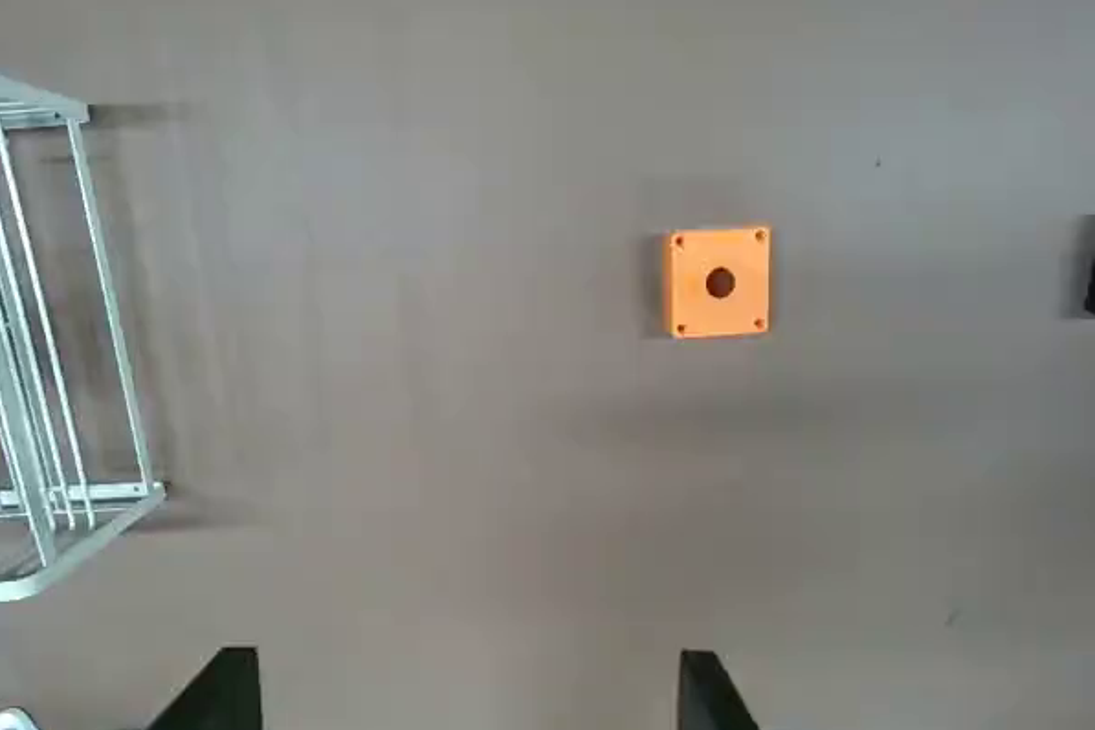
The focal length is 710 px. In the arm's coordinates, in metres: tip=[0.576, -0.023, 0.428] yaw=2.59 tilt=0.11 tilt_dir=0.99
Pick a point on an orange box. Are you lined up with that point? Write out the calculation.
Orange box: at (714, 268)
Going straight down, the gripper lands at: (511, 369)
Error right in the image ≈ 0.152 m
Error up in the image ≈ 0.078 m
Image right, in the arm's axes = (cos(yaw), sin(yaw)) = (cos(2.59), sin(2.59)) = (-0.852, 0.524)
Image up, in the arm's axes = (-sin(yaw), cos(yaw)) = (-0.524, -0.852)
Move = error right × image right + error up × image up = 0.152 × (-0.852, 0.524) + 0.078 × (-0.524, -0.852) = (-0.170, 0.013) m
Target = tip + move = (0.576, -0.023) + (-0.170, 0.013) = (0.406, -0.010) m
Distance to move = √((-0.170)² + 0.013²) = 0.170 m
Lined up (within 0.02 m)? 0.170 ≥ 0.02, so no
